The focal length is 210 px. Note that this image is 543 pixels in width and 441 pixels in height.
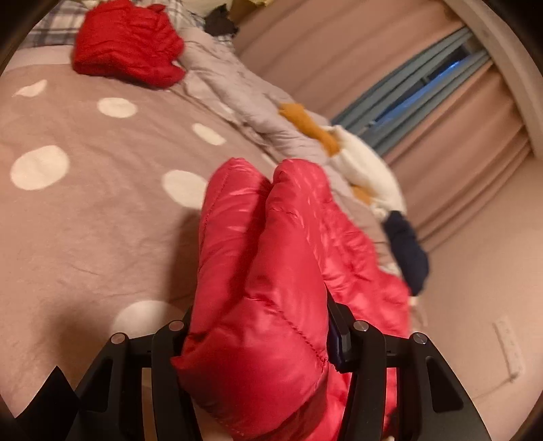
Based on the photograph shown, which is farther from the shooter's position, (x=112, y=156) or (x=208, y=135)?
(x=208, y=135)

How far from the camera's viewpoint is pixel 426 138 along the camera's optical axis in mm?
962

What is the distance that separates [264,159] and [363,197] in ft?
1.372

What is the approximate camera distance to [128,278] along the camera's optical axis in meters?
0.128

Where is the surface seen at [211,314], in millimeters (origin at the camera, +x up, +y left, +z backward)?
(-31, 23, -74)

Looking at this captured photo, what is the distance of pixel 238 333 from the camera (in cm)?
6.0

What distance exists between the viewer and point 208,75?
0.492 metres

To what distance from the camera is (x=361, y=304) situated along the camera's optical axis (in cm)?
20.3

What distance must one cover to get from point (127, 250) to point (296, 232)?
133mm

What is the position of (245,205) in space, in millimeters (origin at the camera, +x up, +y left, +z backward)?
(16, 13, -113)

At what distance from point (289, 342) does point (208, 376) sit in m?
0.029

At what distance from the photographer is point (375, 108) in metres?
1.001

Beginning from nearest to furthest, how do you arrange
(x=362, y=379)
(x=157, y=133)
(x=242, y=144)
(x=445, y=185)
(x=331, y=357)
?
(x=362, y=379) < (x=331, y=357) < (x=157, y=133) < (x=242, y=144) < (x=445, y=185)

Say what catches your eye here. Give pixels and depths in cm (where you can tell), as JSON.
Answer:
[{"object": "grey quilt", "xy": [237, 88], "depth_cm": 53.4}, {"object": "shiny red puffer jacket", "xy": [271, 271], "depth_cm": 7.6}, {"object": "folded red garment", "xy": [125, 44]}, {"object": "pink curtains", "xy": [457, 189]}]

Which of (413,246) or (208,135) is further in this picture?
(413,246)

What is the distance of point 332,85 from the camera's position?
3.313 ft

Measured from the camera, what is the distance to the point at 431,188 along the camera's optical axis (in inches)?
43.49

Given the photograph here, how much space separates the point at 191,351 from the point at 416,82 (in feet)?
5.272
